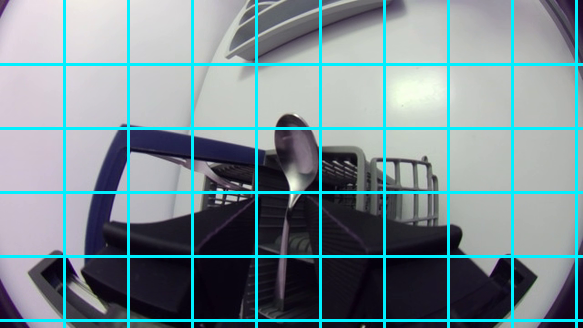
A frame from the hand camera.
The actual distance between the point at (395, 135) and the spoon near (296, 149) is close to fourteen centimetres.
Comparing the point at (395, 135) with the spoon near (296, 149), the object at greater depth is the point at (395, 135).
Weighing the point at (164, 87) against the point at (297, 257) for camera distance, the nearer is the point at (297, 257).
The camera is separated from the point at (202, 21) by sixty-four centimetres.
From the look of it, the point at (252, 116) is thirty-seven centimetres from the camera.
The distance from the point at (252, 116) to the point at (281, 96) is seven centimetres.
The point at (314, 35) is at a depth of thirty-one centimetres.
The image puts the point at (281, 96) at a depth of thirty-three centimetres.
